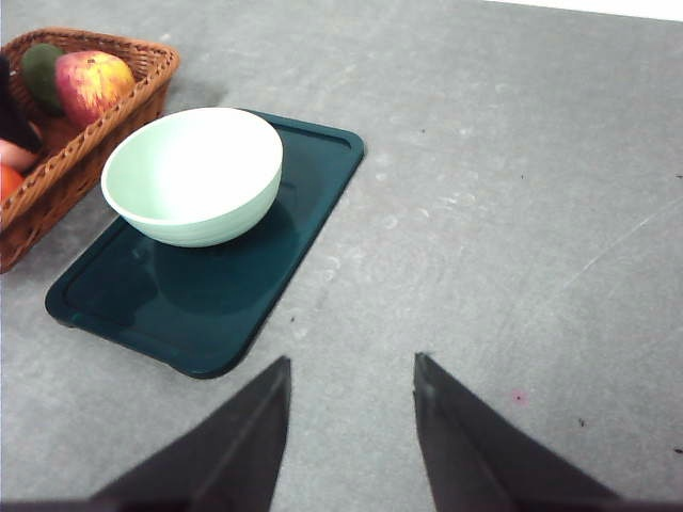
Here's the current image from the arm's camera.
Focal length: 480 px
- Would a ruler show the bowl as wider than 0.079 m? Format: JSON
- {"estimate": true}
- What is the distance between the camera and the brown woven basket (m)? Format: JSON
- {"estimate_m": 0.385}
